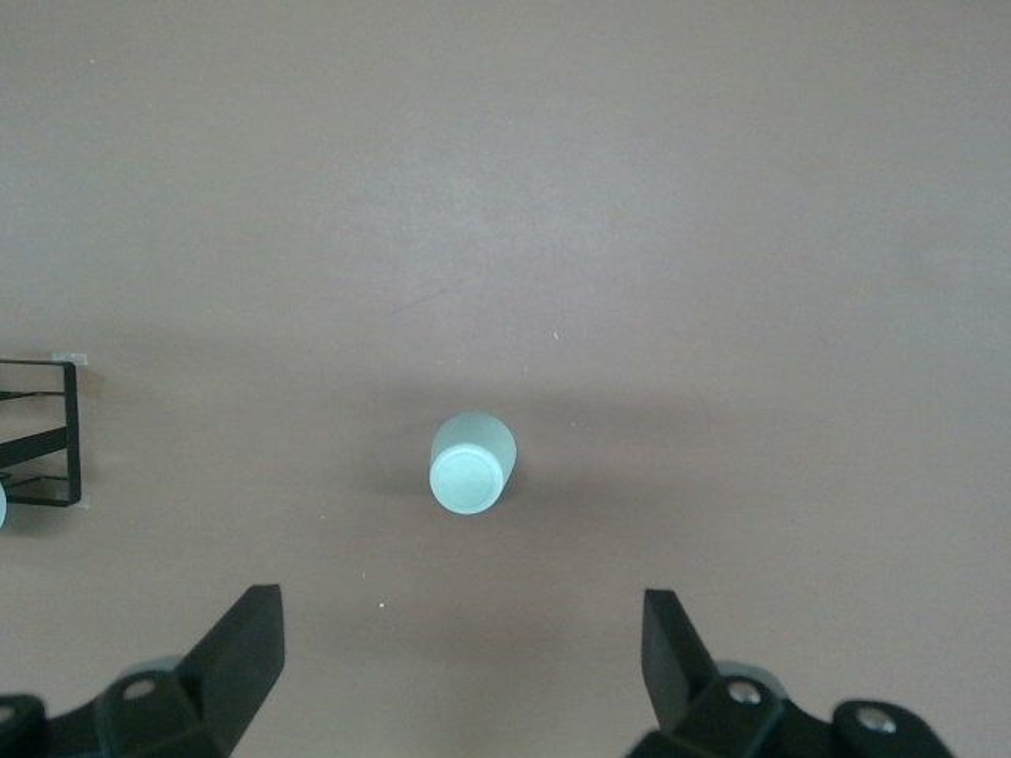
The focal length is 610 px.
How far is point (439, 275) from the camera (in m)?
0.532
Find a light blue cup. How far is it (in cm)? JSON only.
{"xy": [471, 446], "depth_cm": 46.8}
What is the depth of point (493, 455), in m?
0.472
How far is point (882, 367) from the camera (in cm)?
54.1
